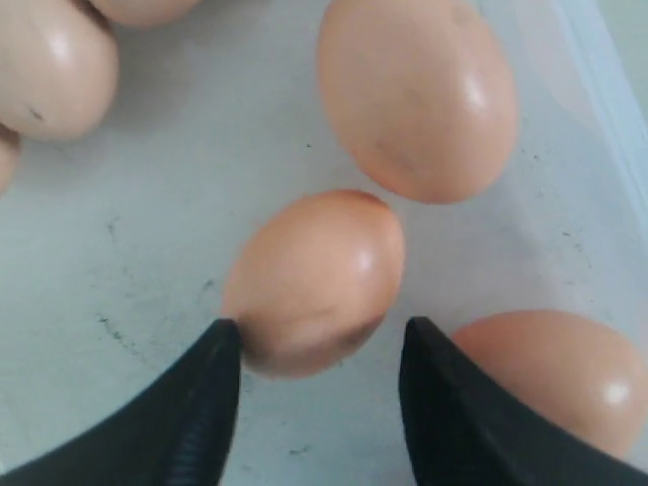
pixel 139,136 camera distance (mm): 169
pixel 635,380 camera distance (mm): 110
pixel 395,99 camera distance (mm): 106
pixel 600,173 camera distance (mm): 138
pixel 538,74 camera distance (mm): 138
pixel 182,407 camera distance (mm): 79
